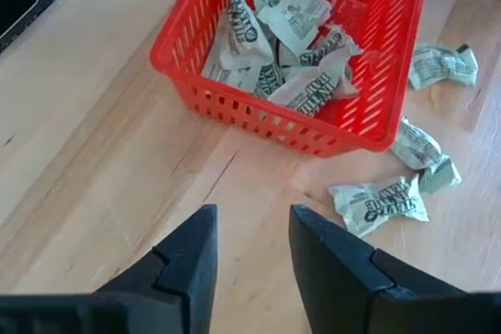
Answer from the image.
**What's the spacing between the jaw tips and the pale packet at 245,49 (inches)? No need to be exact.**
roughly 5 in

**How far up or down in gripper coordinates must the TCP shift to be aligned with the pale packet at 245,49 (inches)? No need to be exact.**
up 2 in

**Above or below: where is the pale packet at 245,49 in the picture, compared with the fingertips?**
above

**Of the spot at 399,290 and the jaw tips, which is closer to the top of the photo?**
the jaw tips

